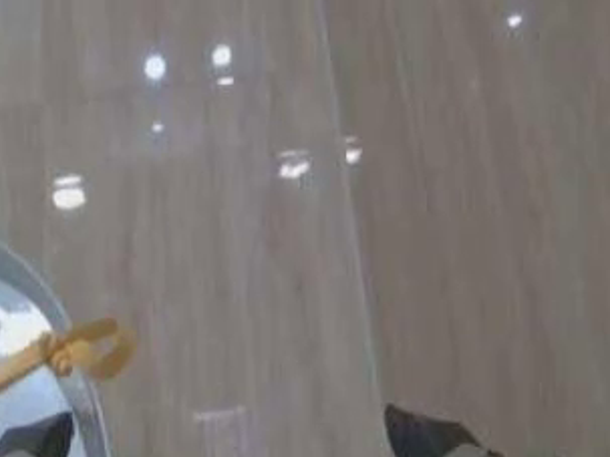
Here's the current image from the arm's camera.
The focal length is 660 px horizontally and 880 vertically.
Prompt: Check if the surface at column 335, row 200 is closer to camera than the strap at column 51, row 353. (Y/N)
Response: N.

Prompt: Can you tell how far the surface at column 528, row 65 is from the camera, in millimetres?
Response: 427 mm.

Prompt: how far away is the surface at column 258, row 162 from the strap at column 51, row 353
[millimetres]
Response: 394 mm.

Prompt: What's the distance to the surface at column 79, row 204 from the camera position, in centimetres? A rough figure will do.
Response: 78 cm.

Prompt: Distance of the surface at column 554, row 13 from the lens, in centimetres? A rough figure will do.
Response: 40 cm.

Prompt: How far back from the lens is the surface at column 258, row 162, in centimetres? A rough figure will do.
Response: 84 cm.

